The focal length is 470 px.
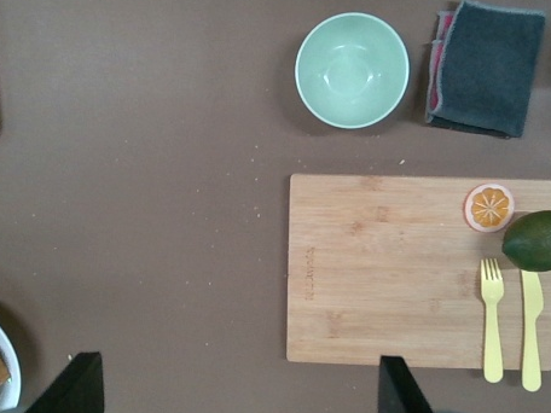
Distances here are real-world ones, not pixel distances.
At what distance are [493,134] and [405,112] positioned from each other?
107 mm

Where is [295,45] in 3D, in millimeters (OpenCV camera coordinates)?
(23, -189, 542)

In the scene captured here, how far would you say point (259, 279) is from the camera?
1.948ft

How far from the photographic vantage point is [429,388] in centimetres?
60.3

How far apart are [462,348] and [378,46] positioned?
1.233ft

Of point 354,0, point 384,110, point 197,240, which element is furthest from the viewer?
point 197,240

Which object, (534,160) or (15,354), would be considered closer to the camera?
(534,160)

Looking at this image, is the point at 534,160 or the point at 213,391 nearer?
the point at 534,160

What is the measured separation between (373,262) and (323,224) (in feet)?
0.25

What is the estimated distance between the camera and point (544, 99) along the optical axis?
53.5cm

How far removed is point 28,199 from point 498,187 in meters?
0.58

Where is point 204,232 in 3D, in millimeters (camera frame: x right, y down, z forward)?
(-88, 32, 587)

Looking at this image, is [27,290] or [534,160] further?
[27,290]

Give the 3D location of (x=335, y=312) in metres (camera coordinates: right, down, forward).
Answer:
(0.074, 0.130, 0.579)

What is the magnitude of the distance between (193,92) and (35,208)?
254mm

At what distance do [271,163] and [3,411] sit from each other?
47.9 cm

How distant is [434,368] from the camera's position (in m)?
0.60

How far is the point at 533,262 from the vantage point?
503 mm

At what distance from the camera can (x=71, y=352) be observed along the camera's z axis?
0.63 metres

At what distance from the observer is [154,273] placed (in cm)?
60.1

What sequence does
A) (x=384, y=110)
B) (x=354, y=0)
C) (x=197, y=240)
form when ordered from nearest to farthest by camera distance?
1. (x=384, y=110)
2. (x=354, y=0)
3. (x=197, y=240)

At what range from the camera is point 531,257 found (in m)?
0.50

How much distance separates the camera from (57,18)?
0.55 m
